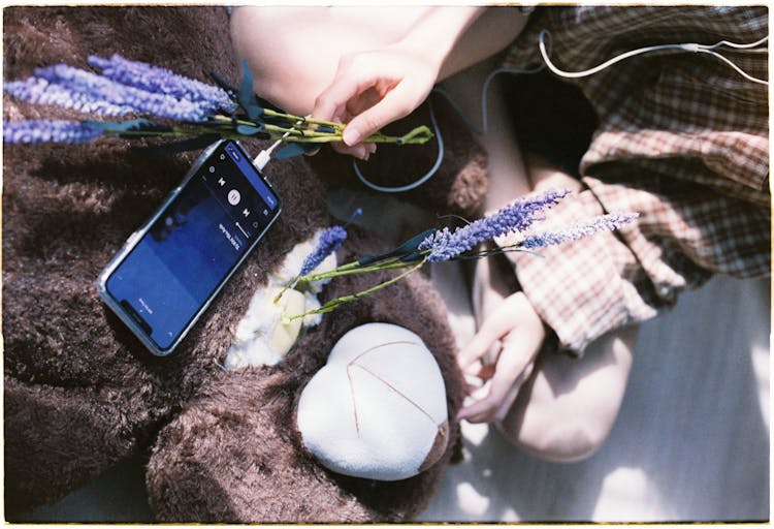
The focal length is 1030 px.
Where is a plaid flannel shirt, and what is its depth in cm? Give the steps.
Location: (653, 164)
Opposite edges: (625, 322), (684, 6)
Size in the image = √((684 − 625)² + (322 − 6)²) = 321 px
True size ≈ 28.3 cm
Distance from the camera = focal length × true size ÷ size in the image = 1030 × 28.3 ÷ 321 = 90.8 cm
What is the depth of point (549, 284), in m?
0.926
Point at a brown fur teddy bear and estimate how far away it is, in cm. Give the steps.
Location: (188, 387)
Opposite edges: (19, 7), (287, 520)
Size in the image = √((287 − 19)² + (520 − 7)²) = 579 px
True size ≈ 40.2 cm
Distance from the camera = focal length × true size ÷ size in the image = 1030 × 40.2 ÷ 579 = 71.5 cm
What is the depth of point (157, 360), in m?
0.716
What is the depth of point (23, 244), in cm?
66.2
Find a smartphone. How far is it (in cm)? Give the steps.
Location: (190, 247)
Opposite edges: (130, 328), (252, 162)
Size in the image = √((252 − 130)² + (328 − 162)²) = 206 px
True size ≈ 14.1 cm
Distance from the camera = focal length × true size ÷ size in the image = 1030 × 14.1 ÷ 206 = 70.5 cm
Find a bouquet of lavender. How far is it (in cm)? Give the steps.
Location: (448, 246)
Opposite edges: (278, 296), (637, 215)
Size in the image = √((637 − 278)² + (296 − 215)²) = 368 px
True size ≈ 24.2 cm
Distance from the camera = focal length × true size ÷ size in the image = 1030 × 24.2 ÷ 368 = 67.7 cm
